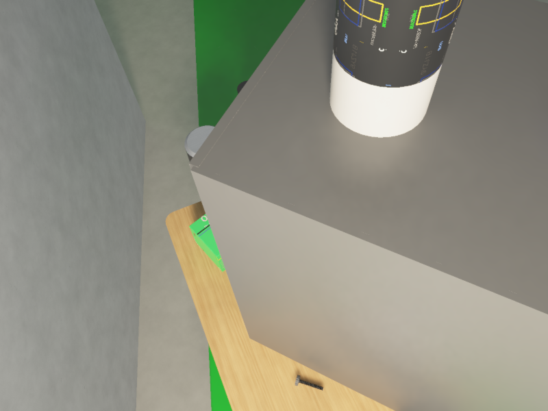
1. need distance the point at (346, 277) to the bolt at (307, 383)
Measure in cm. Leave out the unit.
29.8
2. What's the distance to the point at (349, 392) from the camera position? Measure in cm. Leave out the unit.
53.9
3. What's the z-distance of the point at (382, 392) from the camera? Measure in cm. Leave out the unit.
48.3
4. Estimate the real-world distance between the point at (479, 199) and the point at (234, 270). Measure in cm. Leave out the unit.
20.3
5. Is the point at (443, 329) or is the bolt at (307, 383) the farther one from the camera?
bolt at (307, 383)
